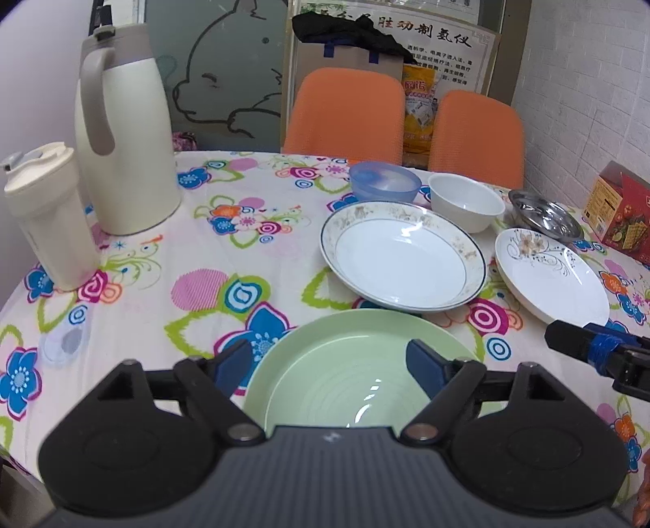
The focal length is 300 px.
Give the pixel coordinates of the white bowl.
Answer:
(465,205)

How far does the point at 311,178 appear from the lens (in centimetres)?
45.8

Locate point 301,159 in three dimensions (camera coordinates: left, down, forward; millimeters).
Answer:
(61, -200, 517)

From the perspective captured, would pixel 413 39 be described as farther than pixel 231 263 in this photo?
Yes

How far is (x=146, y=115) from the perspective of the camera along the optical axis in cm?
25.1

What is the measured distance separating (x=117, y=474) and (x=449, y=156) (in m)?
1.041

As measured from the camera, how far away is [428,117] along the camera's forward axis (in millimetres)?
1151

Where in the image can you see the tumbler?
(45, 215)

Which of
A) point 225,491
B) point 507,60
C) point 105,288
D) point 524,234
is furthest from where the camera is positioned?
point 507,60

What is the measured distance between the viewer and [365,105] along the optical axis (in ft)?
2.709

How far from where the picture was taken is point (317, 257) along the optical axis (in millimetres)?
317

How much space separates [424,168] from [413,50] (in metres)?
0.571

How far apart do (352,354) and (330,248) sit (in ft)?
0.376

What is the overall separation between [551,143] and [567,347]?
1140mm

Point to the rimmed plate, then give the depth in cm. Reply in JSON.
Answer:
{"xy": [402, 260], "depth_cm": 32.1}

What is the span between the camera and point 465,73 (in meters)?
1.092

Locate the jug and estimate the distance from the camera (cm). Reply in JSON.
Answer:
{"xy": [126, 134], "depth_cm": 24.1}

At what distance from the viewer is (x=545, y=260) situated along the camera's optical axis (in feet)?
1.137

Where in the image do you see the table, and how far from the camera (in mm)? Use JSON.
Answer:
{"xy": [171, 284], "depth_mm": 263}

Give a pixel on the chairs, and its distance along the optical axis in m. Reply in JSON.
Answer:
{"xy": [345, 114], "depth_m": 0.845}

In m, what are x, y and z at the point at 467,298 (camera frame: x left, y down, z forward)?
(-0.117, 0.025, 0.251)

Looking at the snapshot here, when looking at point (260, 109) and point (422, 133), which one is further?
point (260, 109)

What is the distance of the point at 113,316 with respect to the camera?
0.731 feet
